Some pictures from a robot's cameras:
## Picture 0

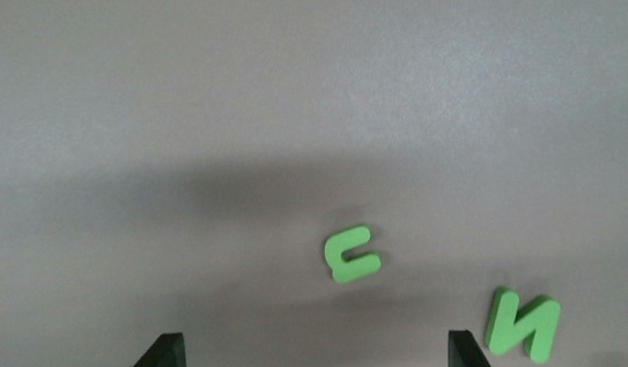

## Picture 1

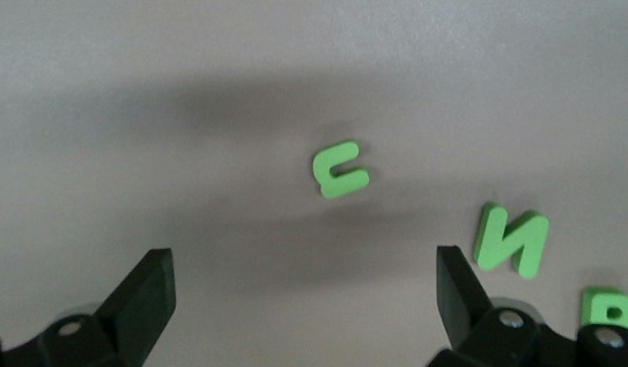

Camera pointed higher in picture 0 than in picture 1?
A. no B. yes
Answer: B.
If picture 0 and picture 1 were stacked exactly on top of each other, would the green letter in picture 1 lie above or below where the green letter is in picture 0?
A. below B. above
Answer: B.
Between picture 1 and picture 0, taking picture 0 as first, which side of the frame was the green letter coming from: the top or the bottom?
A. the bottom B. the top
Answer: A.
